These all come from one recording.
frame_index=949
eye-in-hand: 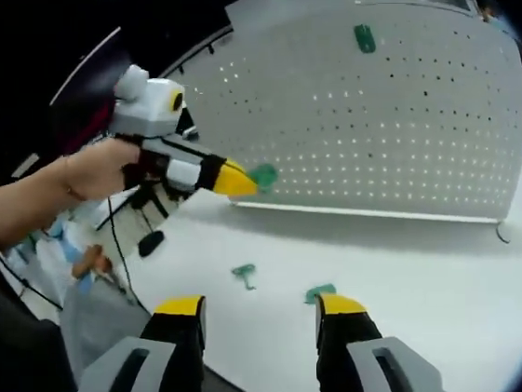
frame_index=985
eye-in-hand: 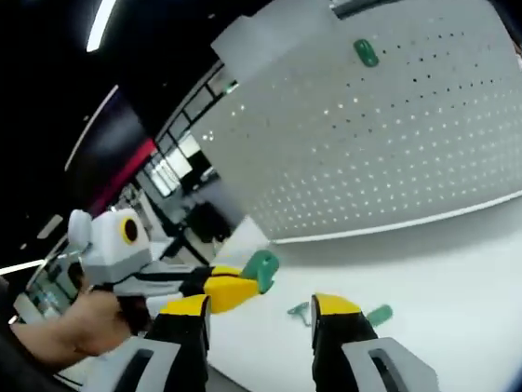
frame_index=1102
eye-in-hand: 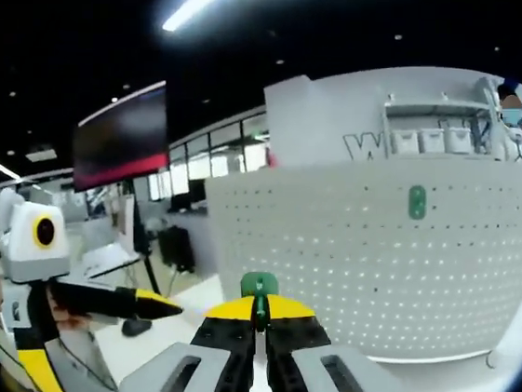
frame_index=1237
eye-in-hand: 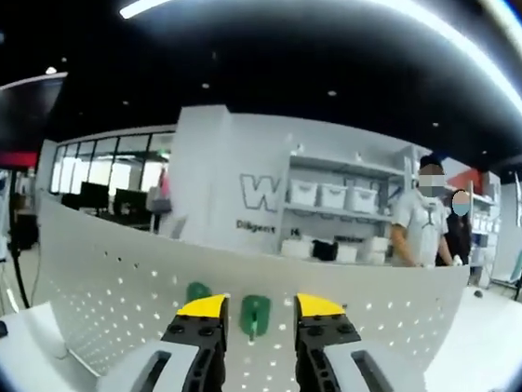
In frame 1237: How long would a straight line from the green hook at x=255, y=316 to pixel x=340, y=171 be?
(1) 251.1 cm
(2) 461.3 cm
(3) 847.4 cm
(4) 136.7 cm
(1)
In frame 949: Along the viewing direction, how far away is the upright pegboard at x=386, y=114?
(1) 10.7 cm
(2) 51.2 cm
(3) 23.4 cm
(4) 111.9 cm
(3)
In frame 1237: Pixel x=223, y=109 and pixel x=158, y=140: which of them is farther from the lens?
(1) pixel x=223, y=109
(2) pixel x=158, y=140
(2)
